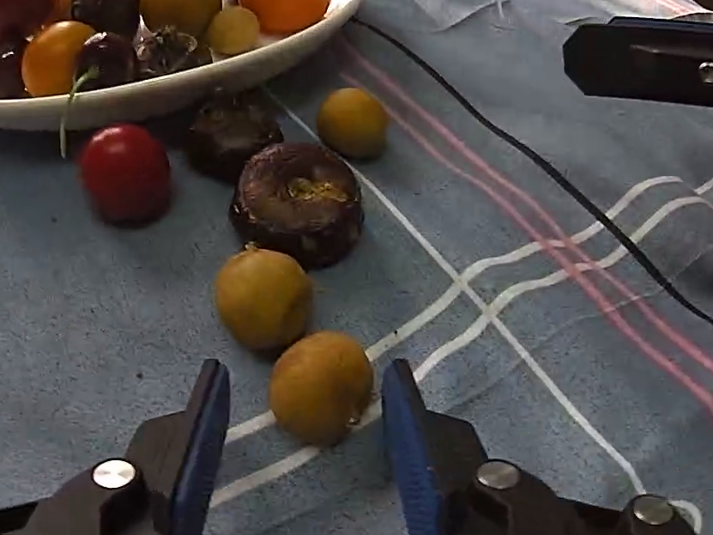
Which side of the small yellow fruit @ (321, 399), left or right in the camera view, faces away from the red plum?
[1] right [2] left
1
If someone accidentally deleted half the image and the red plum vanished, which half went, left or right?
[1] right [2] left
2
